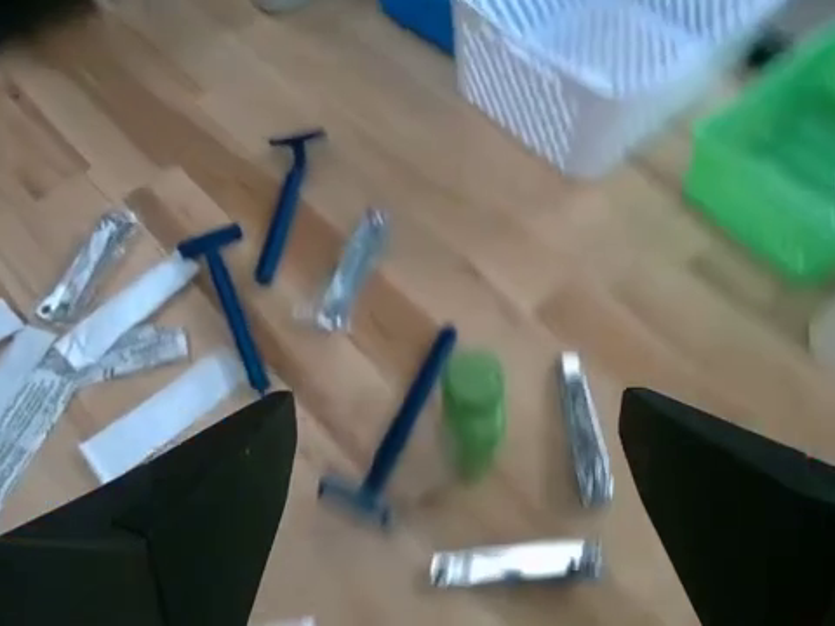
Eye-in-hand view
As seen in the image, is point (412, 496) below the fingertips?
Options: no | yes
yes
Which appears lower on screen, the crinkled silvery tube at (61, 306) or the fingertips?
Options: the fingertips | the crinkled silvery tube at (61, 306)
the fingertips
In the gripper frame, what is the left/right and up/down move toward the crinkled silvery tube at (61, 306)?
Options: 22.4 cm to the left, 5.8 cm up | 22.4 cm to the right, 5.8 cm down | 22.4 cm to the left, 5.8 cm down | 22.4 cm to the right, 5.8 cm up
22.4 cm to the left, 5.8 cm down
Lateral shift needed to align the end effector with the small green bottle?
1.2 cm to the right
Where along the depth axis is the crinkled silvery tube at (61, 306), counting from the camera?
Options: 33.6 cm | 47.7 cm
33.6 cm
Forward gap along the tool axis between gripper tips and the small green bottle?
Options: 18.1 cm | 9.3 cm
9.3 cm
